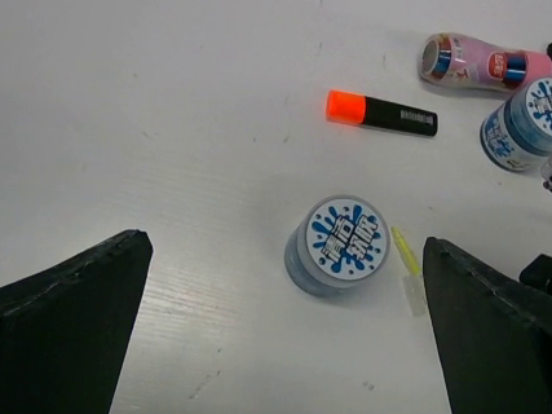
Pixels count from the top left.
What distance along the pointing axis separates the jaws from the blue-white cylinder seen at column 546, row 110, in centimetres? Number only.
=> 24.3
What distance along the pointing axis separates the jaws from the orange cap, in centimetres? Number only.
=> 25.9
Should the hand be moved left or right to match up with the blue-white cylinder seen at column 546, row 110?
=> right
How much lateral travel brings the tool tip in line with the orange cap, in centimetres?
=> right by 4.1
